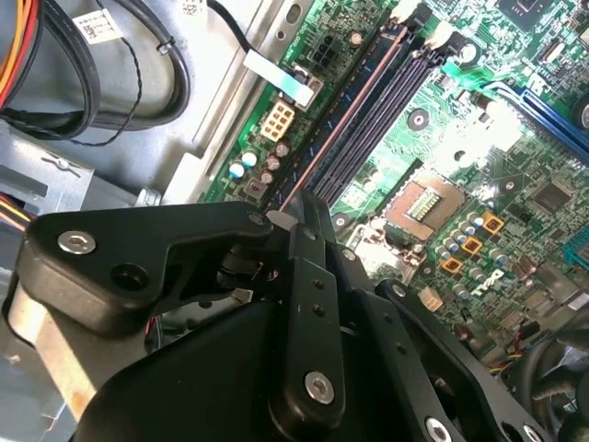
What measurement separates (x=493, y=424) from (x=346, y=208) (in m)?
0.159

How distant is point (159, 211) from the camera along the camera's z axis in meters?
0.091

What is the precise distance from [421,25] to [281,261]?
0.422ft

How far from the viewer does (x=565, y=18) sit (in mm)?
178

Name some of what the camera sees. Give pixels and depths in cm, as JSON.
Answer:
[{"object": "ram", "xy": [344, 119], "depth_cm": 16.6}]

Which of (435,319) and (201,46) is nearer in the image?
(435,319)

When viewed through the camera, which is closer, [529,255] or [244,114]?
[244,114]

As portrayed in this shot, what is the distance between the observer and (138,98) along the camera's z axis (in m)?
0.185

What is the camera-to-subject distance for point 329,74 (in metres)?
0.185

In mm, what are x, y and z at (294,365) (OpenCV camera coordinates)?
(0, 25, 64)

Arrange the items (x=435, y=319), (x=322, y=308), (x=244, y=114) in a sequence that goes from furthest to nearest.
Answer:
(x=244, y=114) → (x=435, y=319) → (x=322, y=308)

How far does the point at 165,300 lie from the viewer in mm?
91

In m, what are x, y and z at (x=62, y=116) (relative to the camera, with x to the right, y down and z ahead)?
(-0.118, -0.053, 0.183)

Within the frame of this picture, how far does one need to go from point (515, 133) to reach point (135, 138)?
0.724 feet

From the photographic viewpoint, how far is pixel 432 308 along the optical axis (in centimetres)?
25.2

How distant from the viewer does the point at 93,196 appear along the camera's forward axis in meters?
0.202

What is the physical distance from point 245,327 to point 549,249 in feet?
0.825

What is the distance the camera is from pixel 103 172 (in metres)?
0.223
